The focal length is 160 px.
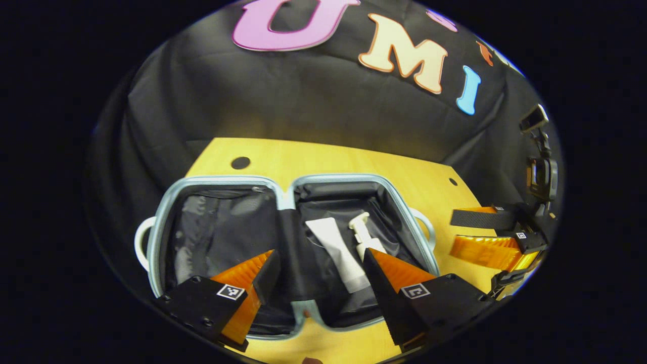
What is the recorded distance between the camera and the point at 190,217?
0.754ft

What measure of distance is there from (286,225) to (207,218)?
165 millimetres

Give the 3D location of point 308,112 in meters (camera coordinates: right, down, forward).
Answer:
(-0.045, -0.236, 0.421)

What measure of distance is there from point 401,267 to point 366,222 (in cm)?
21.4

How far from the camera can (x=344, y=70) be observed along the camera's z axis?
319 mm

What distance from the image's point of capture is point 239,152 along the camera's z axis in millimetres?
435

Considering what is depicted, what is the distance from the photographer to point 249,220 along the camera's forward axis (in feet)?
0.861

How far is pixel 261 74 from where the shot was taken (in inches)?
11.68

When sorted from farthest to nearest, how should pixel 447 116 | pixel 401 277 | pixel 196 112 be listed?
pixel 447 116, pixel 196 112, pixel 401 277

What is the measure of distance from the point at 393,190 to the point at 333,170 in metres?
0.190

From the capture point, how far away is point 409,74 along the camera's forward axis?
327mm

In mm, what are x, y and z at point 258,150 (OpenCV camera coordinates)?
(-199, -119, 455)

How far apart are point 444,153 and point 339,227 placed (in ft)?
2.425

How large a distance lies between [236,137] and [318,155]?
0.901ft

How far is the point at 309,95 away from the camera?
0.375 metres

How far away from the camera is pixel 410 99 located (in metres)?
0.408

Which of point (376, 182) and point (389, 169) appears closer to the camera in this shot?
point (376, 182)

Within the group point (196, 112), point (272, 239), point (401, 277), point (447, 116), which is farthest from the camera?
point (447, 116)

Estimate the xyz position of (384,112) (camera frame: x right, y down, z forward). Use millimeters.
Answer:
(197, -263, 447)

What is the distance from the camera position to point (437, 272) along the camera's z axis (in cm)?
19.3

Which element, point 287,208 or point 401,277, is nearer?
point 401,277

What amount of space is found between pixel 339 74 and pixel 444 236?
580 mm

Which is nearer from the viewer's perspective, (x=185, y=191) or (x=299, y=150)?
(x=185, y=191)
